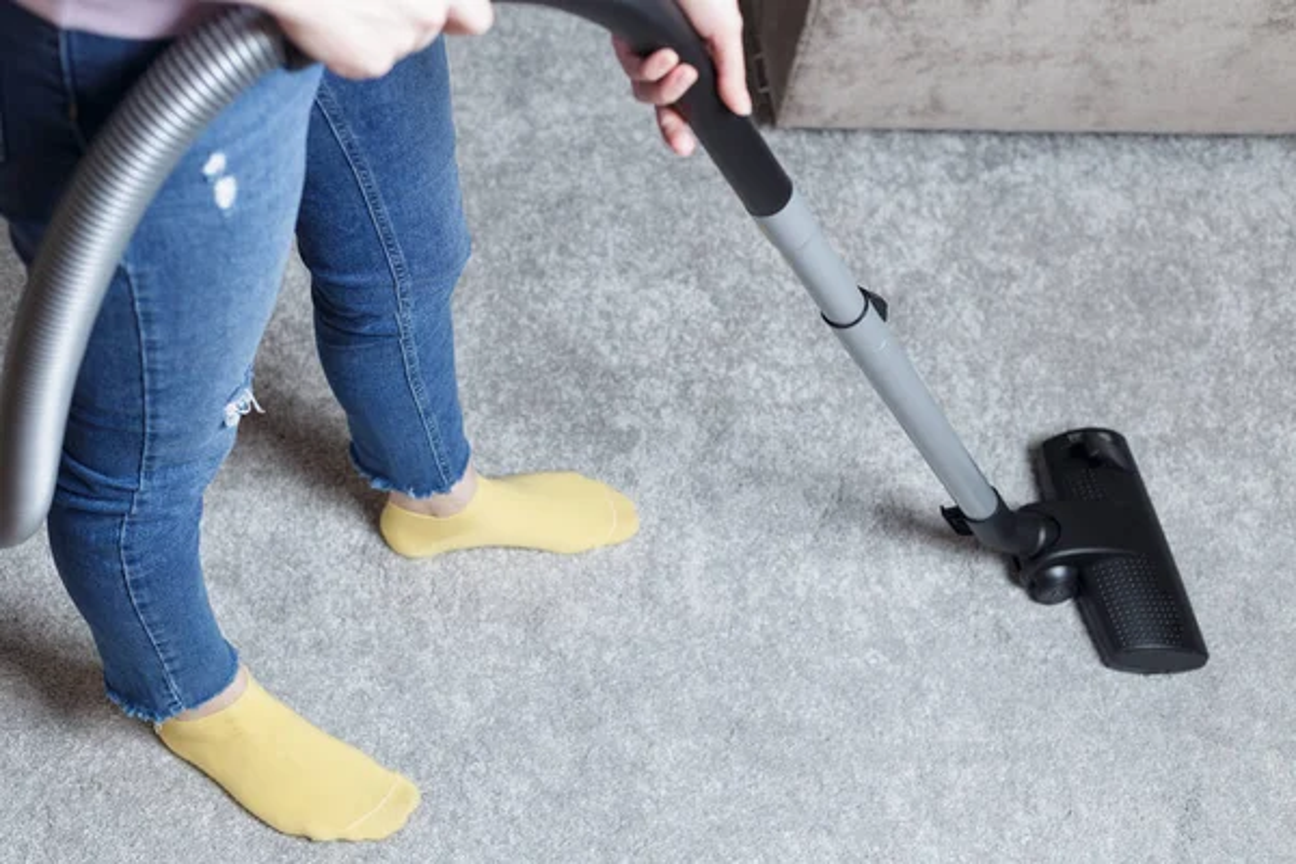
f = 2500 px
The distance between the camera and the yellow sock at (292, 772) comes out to two hundred eight centimetres.
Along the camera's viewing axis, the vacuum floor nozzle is two hundred twenty-eight centimetres out.
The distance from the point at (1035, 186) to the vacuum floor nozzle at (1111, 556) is fifty-two centimetres.
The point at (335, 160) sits one hundred seventy-nine centimetres from the camera.
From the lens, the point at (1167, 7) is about two hundred forty-eight centimetres away.
